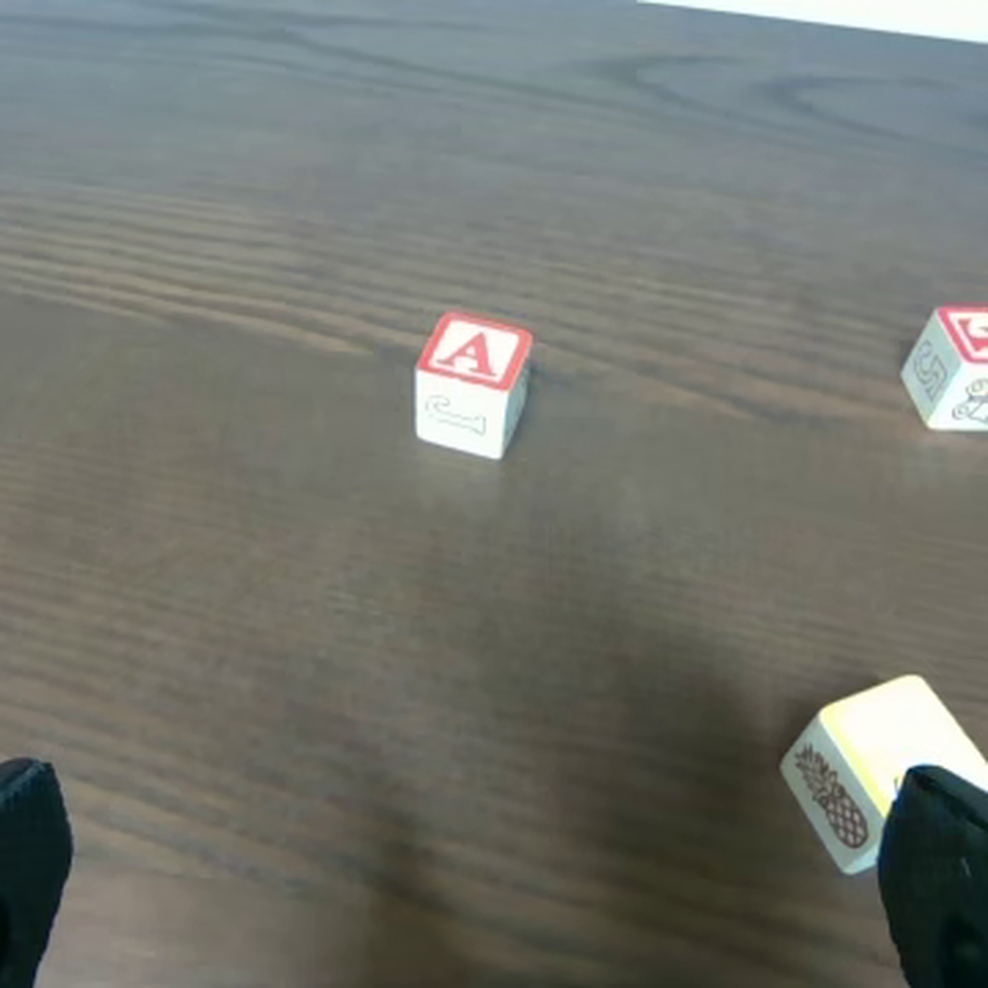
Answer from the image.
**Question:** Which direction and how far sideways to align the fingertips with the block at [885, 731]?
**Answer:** 3.7 inches to the right

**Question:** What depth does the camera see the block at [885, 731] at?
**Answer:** approx. 7.8 inches

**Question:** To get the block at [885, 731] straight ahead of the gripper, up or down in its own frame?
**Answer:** down

